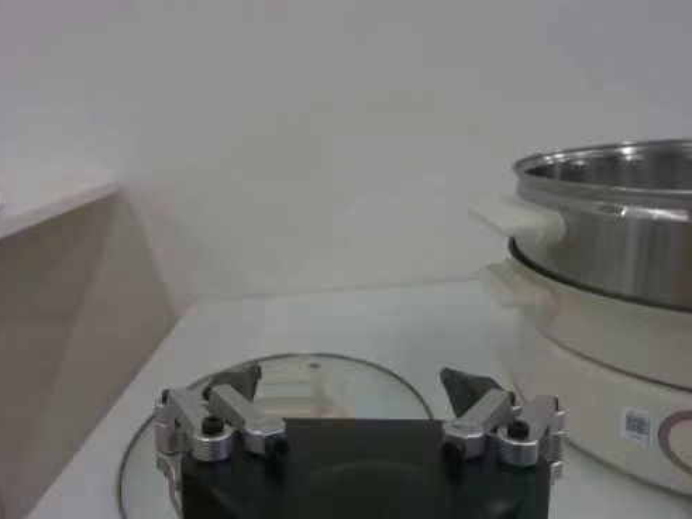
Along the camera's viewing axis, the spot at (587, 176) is 0.461m out.
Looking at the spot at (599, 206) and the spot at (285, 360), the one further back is the spot at (285, 360).
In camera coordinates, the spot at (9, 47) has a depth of 0.609m.
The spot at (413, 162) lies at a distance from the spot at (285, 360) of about 0.330m.
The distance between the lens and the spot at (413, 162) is 0.671m.
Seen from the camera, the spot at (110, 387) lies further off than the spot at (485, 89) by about 0.167m.
